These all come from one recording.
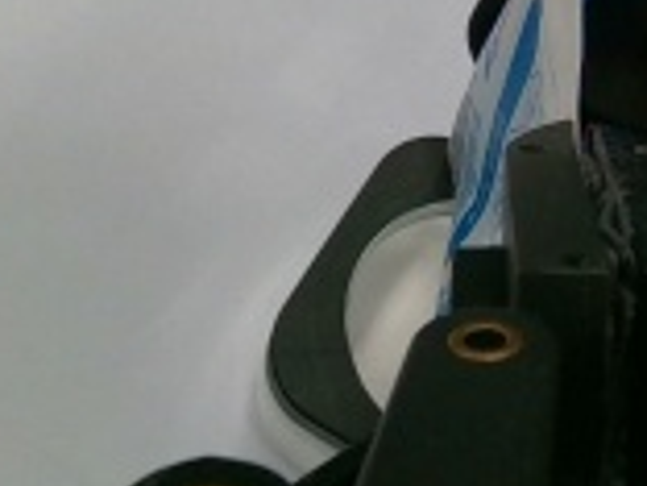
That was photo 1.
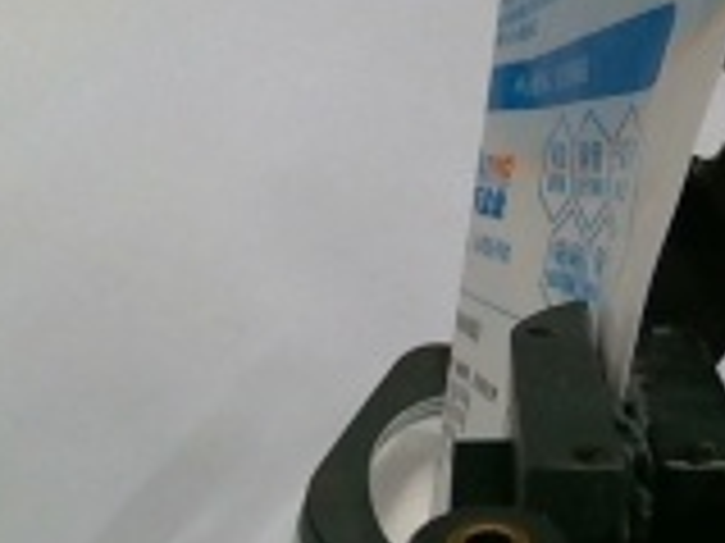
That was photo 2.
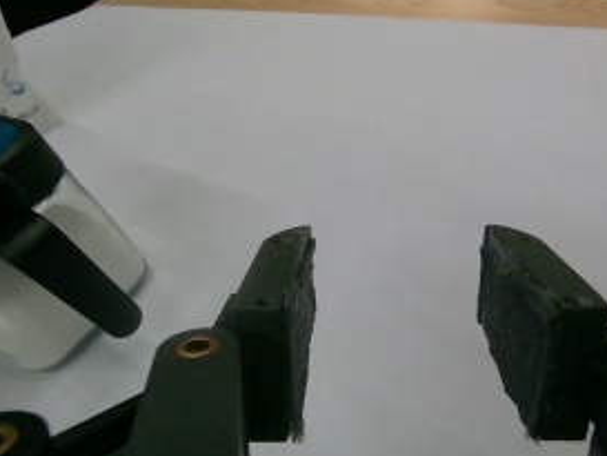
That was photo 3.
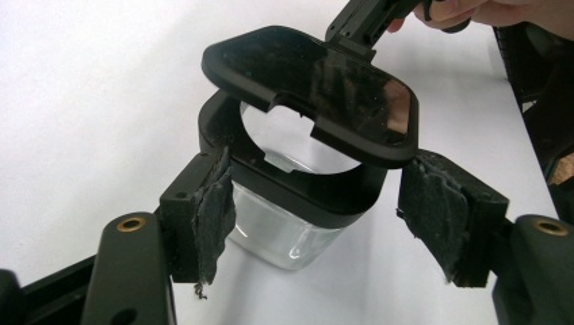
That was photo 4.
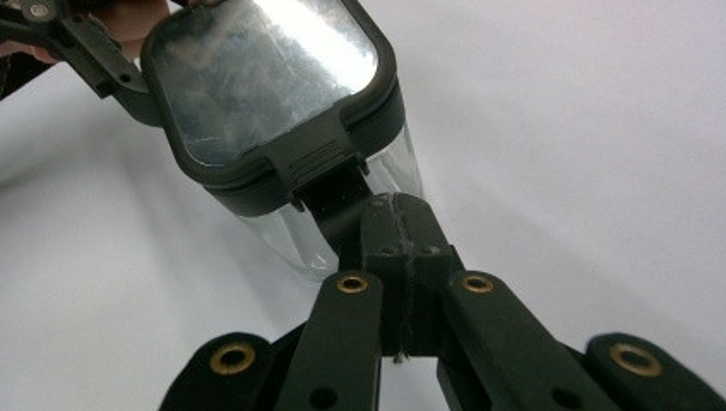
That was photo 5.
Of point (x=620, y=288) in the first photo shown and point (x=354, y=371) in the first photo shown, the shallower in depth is point (x=620, y=288) in the first photo shown.
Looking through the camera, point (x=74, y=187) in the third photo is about 21.5 cm away.
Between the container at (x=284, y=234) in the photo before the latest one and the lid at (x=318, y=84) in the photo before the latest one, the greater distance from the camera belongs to the container.
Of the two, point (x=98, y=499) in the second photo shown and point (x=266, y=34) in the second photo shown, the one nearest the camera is point (x=98, y=499) in the second photo shown.
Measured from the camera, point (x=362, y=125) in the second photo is 44.2 cm away.
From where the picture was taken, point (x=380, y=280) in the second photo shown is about 39.1 cm away.
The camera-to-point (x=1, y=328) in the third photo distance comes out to 20.5 cm.
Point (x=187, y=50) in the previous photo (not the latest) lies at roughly 25.0 cm from the camera.
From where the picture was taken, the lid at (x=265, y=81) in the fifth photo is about 12.2 cm away.
